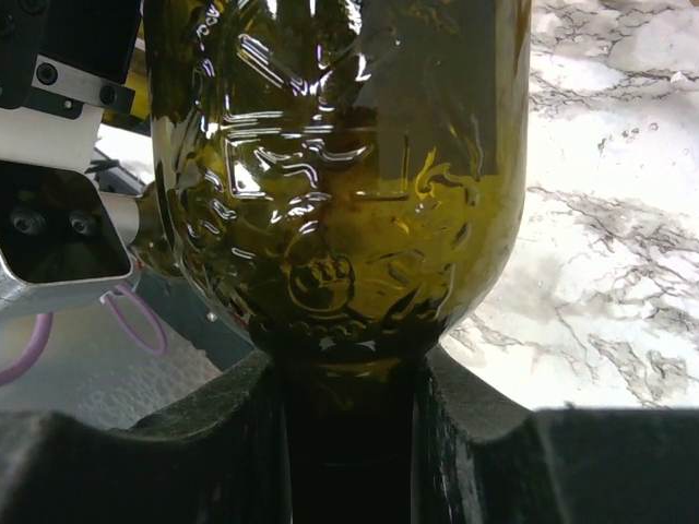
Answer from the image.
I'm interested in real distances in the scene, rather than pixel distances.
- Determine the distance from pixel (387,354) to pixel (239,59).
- 6.5 centimeters
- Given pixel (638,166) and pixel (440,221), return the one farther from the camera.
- Pixel (638,166)
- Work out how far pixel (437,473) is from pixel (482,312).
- 32.5 centimeters
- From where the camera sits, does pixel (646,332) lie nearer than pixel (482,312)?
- Yes
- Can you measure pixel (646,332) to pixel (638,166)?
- 12.3 centimeters
